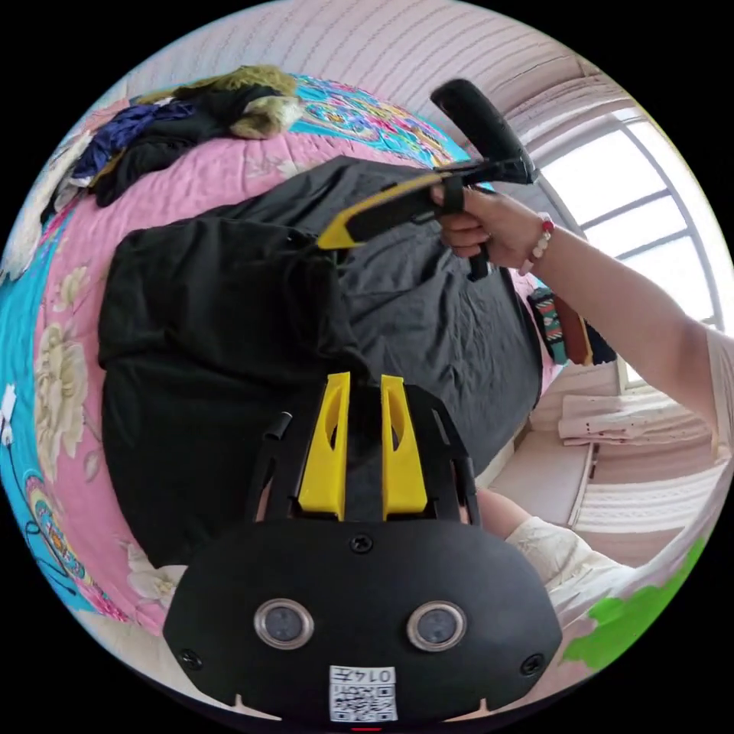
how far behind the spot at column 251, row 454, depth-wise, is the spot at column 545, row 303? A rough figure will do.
approximately 55 cm
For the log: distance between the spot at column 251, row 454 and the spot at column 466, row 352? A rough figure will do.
approximately 45 cm
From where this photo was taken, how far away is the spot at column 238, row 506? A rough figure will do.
approximately 18 cm
